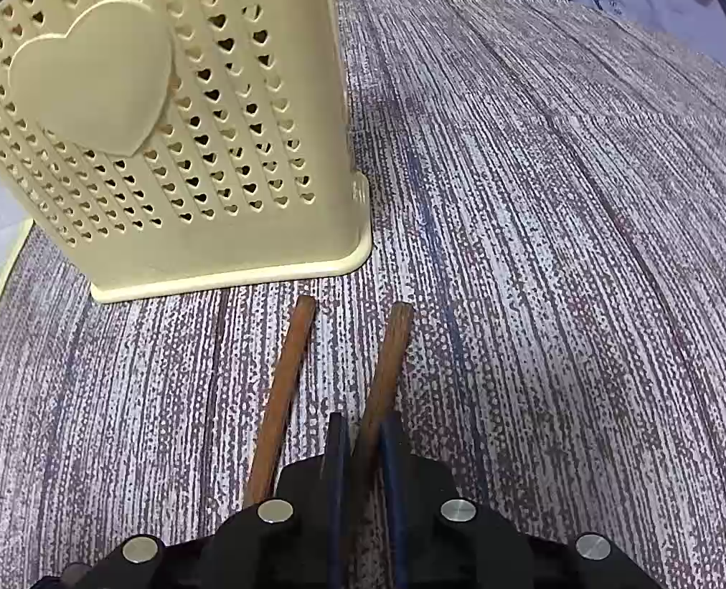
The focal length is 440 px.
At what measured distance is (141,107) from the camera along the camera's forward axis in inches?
4.15

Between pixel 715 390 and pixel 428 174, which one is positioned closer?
pixel 715 390

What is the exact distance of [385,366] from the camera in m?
0.140

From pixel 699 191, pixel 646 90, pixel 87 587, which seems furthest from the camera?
pixel 646 90

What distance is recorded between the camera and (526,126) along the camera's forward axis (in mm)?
212

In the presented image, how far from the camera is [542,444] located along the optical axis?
0.388ft

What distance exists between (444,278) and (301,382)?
0.207 ft

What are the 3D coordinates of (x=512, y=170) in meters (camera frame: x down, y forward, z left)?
(-0.058, 0.192, -0.070)

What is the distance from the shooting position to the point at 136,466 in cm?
13.0

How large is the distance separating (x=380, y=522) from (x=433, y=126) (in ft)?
0.629

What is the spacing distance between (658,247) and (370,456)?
143 mm

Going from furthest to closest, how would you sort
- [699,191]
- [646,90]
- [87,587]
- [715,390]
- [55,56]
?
[646,90]
[699,191]
[715,390]
[55,56]
[87,587]

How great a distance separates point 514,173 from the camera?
19.1cm

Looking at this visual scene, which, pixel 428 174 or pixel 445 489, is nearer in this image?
pixel 445 489

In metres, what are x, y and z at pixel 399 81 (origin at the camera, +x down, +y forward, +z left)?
(-0.137, 0.259, -0.023)

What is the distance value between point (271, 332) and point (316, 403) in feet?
0.109

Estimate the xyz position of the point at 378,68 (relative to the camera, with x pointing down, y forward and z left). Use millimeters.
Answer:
(-156, 275, -11)

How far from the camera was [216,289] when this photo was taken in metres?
0.173

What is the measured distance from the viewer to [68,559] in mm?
109

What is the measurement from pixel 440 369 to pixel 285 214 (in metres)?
0.072

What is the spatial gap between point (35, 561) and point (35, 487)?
31 mm

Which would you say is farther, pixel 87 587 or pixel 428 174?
pixel 428 174

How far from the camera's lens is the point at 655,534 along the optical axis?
0.093 m
